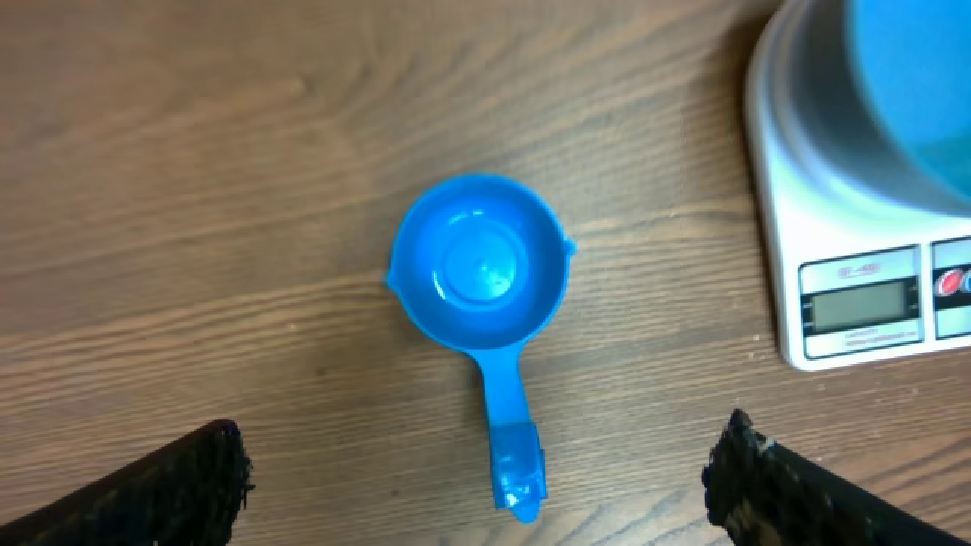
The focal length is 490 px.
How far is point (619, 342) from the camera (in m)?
0.289
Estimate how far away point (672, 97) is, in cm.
29.1
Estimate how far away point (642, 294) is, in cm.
28.9
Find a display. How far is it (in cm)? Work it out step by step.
Position in the image: (871, 304)
Edges: (814, 313), (904, 299)
Size in the image = sqrt((904 - 814)^2 + (313 - 299)^2) = 91 px
Actual size ≈ 5.1 cm
Distance from the camera = focal length * actual size / size in the image = 490 * 5.1 / 91 = 27.5 cm
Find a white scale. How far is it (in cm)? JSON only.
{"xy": [868, 247], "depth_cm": 26.8}
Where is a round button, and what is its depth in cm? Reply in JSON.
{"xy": [945, 290], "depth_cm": 27.1}
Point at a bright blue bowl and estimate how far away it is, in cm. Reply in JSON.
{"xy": [483, 244], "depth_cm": 28.6}
